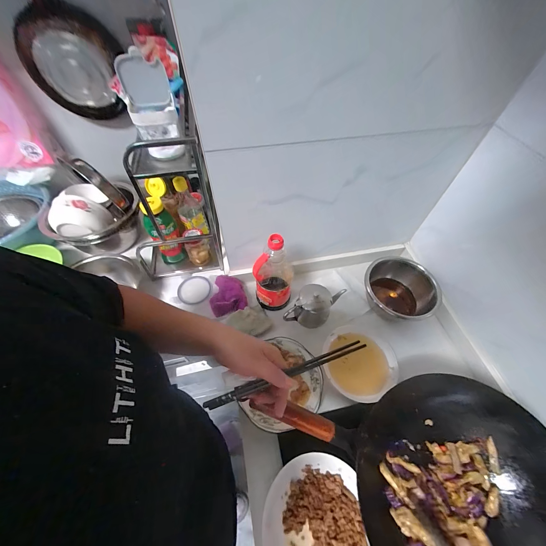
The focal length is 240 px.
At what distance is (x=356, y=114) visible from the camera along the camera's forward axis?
1.381ft

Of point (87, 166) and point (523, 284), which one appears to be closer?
point (523, 284)

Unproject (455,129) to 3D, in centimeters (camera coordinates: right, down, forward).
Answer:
(36.1, -28.4, 47.7)

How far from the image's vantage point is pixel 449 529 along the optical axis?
15.34 inches

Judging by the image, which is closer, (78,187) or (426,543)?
(426,543)

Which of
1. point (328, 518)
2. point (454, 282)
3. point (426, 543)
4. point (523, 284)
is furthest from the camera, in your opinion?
point (454, 282)

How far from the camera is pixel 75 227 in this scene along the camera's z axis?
0.677 metres

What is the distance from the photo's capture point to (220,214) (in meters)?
0.574

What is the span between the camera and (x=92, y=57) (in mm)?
604

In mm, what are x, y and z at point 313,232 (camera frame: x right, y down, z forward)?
(106, -107, 637)

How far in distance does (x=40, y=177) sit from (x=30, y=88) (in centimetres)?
24.6

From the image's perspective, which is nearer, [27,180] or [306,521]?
[306,521]

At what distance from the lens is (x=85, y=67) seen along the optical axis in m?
0.630

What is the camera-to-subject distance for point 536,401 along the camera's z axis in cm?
52.4

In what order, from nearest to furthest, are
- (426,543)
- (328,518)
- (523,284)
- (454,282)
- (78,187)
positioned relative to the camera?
(426,543) < (328,518) < (523,284) < (454,282) < (78,187)

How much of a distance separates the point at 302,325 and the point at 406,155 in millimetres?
465

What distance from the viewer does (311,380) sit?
57.9cm

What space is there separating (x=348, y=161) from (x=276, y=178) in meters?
0.148

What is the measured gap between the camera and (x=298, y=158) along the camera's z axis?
458 millimetres

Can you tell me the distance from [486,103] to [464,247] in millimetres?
326

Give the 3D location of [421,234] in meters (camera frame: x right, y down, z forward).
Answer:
(0.424, -0.109, 0.686)

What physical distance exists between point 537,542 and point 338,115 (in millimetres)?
747

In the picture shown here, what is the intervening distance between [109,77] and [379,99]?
701 millimetres
